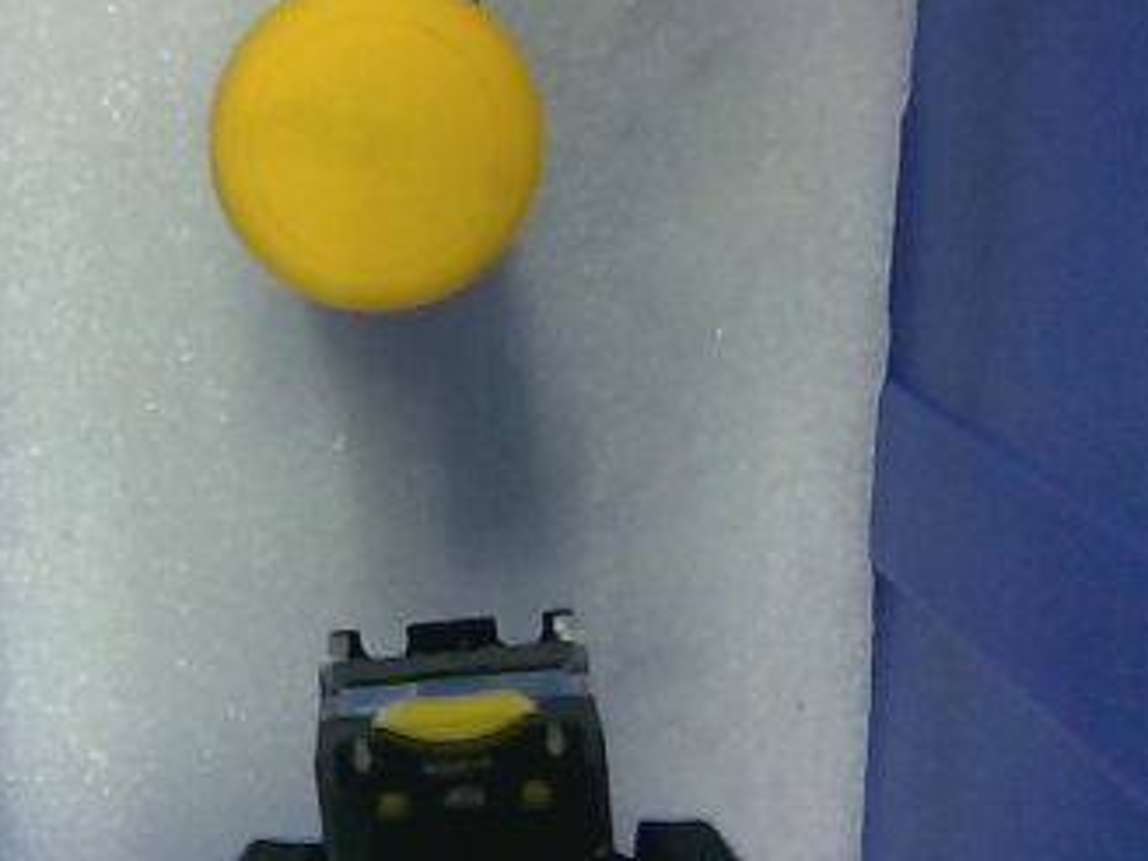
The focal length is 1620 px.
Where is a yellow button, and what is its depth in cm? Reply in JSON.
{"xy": [376, 134], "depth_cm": 18.4}
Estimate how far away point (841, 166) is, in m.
0.265
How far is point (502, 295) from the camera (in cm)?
26.7
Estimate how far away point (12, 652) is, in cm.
27.6
